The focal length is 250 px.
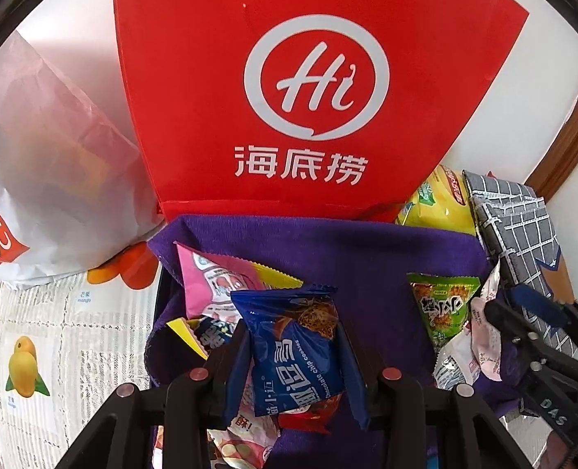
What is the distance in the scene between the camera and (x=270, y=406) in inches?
3.55

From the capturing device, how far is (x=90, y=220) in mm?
156

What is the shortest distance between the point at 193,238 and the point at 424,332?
8.98 inches

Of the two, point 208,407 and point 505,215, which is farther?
point 505,215

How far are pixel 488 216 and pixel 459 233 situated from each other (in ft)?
0.16

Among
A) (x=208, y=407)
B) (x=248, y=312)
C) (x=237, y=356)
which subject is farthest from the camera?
(x=248, y=312)

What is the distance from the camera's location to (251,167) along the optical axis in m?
0.18

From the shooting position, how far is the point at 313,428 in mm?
127

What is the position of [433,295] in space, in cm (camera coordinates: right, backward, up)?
(13.1, -19.6, -5.3)

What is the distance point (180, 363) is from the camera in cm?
13.9

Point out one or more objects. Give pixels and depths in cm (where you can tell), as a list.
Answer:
- white plastic bag [44, 162]
- red packet [307, 420]: 12.6 cm
- red paper bag [315, 101]: 13.5 cm
- pink packet [216, 281]: 13.5 cm
- blue chocolate chip cookie packet [294, 347]: 9.7 cm
- purple cloth [372, 256]: 23.7 cm

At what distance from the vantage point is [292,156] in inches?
6.72

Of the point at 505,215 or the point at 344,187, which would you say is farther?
the point at 505,215

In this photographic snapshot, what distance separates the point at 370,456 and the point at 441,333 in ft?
0.41

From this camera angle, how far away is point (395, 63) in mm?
112

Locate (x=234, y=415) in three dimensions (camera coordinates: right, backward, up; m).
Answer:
(-0.018, -0.065, -0.058)

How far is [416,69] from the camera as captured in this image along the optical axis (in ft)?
0.37

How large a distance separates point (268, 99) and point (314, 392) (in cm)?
15.4
